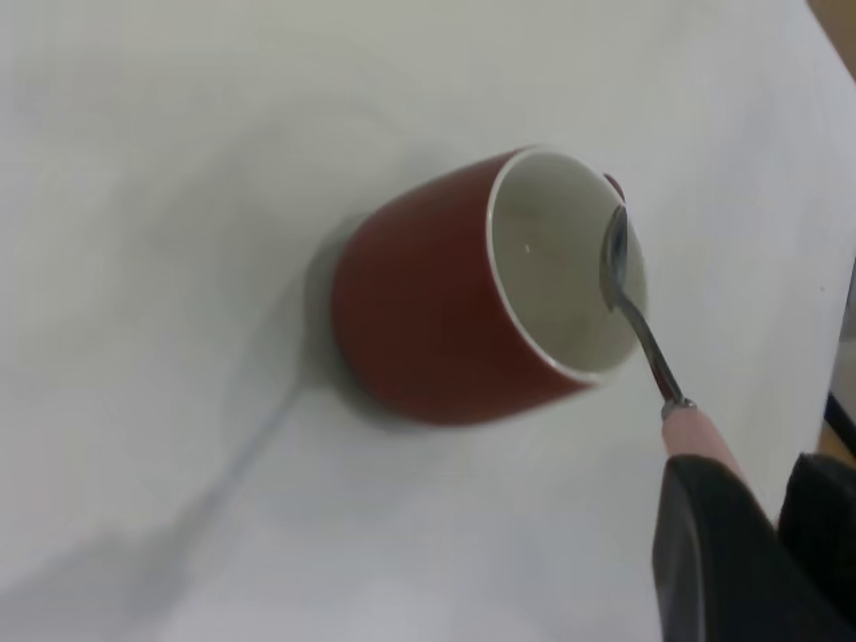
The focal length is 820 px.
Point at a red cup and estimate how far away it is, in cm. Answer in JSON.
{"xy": [471, 314], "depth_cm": 25.5}
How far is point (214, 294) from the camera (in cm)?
28.9
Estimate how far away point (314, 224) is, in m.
0.323
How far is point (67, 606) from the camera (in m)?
0.238
